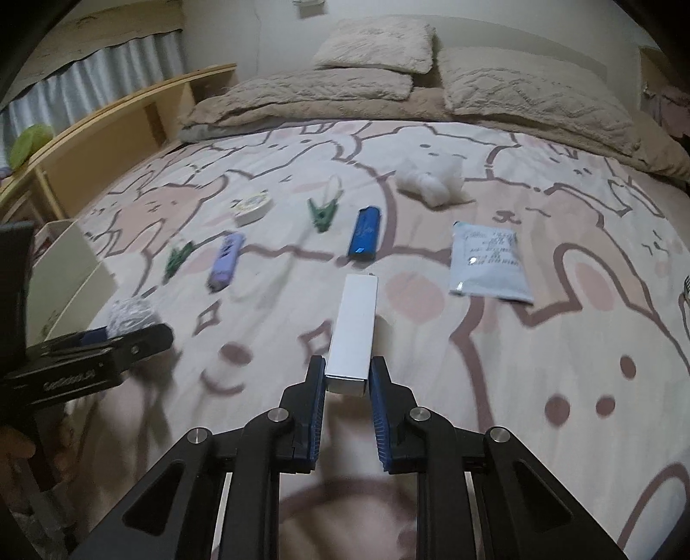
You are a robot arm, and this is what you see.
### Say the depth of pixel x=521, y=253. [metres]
Roughly 0.204 m.

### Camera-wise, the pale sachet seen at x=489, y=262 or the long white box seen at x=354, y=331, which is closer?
The long white box.

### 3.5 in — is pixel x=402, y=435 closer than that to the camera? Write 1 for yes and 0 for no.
1

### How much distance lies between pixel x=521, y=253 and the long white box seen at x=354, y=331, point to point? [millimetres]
Roughly 183 mm.

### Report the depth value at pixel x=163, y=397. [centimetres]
Roughly 14.8 cm.

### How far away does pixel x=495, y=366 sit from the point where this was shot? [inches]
Roughly 5.5 in.

